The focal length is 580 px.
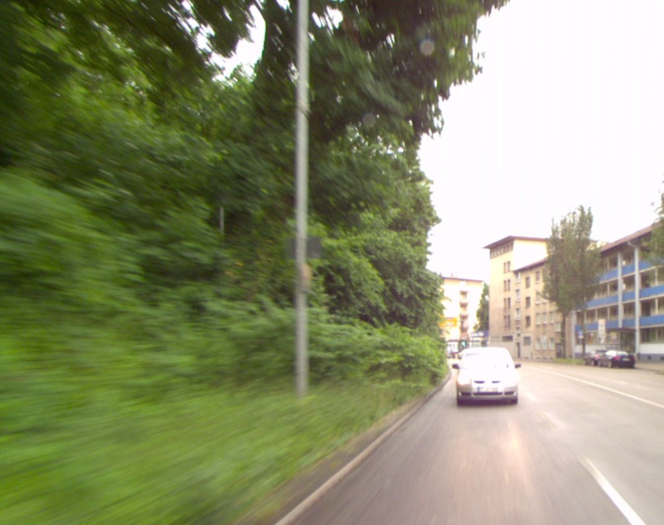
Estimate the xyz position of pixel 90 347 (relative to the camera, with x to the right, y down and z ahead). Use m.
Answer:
(-2.83, 1.13, 8.29)

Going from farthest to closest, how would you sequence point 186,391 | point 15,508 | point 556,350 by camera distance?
point 556,350, point 186,391, point 15,508

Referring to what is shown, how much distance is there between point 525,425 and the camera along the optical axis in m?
12.1

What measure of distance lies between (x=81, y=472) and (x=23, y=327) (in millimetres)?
4112

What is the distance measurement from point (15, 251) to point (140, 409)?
2.23 meters

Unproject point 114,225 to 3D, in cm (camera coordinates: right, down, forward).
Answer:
(-409, -62, 1370)

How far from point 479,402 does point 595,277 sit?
138 feet

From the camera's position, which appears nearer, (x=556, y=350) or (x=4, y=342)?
(x=4, y=342)

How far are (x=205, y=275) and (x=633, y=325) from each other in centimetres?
4934

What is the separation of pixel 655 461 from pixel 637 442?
1797 millimetres

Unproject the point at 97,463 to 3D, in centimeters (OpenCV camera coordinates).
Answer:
(-172, 159, 498)

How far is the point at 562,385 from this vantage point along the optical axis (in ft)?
79.0

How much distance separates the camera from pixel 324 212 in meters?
14.6

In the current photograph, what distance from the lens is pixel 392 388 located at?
45.0ft

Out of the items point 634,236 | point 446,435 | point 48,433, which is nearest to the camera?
point 48,433

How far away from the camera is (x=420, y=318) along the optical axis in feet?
80.4

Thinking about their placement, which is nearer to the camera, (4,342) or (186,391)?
(4,342)

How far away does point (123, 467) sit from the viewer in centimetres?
517

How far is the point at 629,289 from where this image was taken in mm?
55104

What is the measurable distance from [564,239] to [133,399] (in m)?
57.6

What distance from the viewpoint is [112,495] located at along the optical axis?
4635 mm

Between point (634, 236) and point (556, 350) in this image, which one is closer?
point (634, 236)

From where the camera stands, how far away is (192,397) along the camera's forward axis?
31.8 feet
